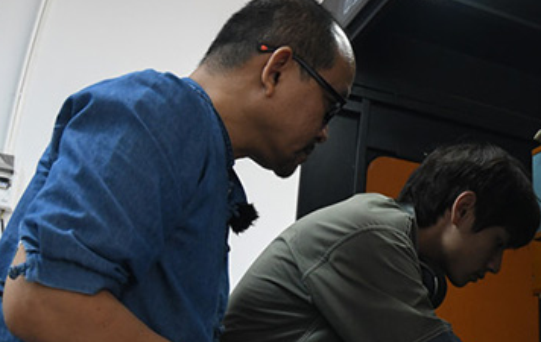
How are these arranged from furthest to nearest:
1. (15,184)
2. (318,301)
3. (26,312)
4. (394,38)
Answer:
(15,184) → (394,38) → (318,301) → (26,312)

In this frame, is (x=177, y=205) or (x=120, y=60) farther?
(x=120, y=60)

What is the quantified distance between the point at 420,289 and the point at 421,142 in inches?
29.8

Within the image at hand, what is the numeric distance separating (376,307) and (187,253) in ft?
1.30

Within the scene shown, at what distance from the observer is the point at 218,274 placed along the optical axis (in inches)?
39.3

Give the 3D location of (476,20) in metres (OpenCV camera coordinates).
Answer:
(0.56, -0.41, 1.71)

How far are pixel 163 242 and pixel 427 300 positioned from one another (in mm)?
544

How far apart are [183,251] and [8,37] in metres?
3.95

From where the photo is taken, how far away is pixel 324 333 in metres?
1.25

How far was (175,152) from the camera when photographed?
90 cm

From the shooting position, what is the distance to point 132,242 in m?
0.82

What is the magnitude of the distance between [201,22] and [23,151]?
54.9 inches

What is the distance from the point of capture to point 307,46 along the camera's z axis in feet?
3.60

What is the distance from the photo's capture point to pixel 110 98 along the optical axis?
0.90m

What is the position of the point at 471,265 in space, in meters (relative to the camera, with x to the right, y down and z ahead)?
(0.47, 0.22, 1.49)

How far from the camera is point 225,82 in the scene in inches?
42.0

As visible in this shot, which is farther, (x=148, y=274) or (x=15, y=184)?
(x=15, y=184)

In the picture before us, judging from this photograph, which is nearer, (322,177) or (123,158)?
(123,158)

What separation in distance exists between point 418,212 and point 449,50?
56cm

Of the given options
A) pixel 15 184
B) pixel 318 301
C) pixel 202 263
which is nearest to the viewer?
pixel 202 263

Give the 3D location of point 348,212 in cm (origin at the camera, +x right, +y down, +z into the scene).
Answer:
(16, 8, 132)

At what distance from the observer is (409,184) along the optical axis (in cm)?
159

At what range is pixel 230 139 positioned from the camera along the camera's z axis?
1.03m
